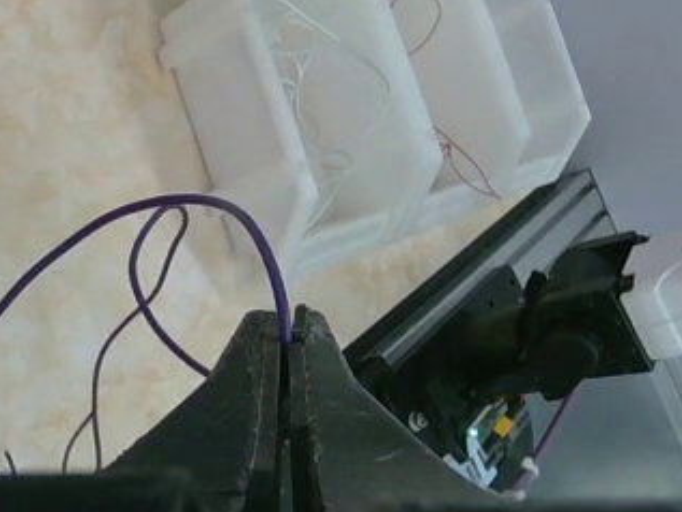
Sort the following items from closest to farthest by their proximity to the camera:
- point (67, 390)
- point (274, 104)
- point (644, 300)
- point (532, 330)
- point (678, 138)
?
point (67, 390) < point (274, 104) < point (644, 300) < point (532, 330) < point (678, 138)

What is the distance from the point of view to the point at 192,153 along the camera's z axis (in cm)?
48.7

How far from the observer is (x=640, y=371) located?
0.515 m

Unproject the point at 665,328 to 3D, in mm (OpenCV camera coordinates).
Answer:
(184, 41, 493)

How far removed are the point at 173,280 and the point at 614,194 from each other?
0.537 m

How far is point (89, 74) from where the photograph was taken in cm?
44.5

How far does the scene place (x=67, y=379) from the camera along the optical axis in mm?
399

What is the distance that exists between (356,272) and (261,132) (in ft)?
0.496

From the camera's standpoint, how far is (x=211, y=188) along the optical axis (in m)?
0.493

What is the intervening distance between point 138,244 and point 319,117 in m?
0.169

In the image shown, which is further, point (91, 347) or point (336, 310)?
point (336, 310)

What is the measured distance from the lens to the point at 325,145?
0.556 metres

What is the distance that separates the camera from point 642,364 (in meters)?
0.511

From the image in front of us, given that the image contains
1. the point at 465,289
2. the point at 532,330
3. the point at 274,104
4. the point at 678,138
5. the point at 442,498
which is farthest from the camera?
the point at 678,138

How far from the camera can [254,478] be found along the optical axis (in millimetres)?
77

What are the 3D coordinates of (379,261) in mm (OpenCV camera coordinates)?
(26, 3, 589)

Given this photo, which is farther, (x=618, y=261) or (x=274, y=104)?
(x=618, y=261)

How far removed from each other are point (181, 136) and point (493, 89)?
24.4 centimetres

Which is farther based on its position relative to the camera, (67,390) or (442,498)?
(67,390)

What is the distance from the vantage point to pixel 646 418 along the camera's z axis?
2.667 feet

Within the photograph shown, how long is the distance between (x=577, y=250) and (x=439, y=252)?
4.60 inches

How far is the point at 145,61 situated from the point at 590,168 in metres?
0.521

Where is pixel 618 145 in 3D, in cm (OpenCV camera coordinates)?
(26.6, -10.8, 82.6)
